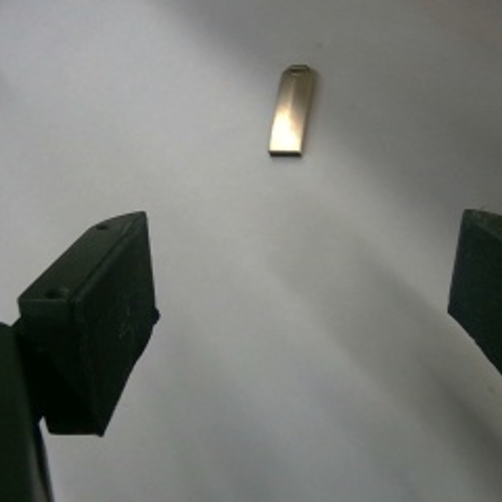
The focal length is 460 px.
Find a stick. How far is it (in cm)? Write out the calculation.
Pixel: (293, 111)
Edge pixels: (274, 107), (309, 114)
Size in pixels = sqrt((309 - 274)**2 + (114 - 107)**2) = 36 px
Real size ~ 1.4 cm
Depth = focal length * real size / size in pixels = 460 * 1.4 / 36 = 17.9 cm
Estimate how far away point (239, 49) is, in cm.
18.9
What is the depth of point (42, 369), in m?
0.071
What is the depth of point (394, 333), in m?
0.133
